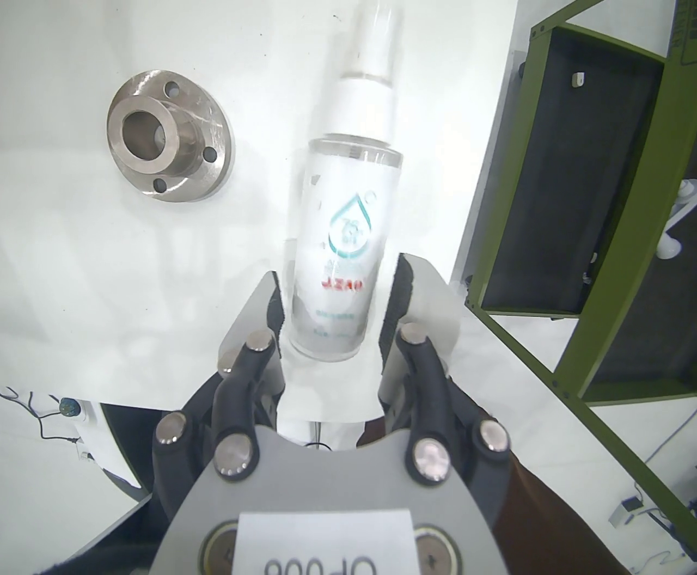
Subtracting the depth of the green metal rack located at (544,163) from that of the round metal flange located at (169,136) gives -47.3 cm.
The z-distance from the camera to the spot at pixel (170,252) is 14.5 cm.
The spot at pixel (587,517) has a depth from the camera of 133.7 cm.
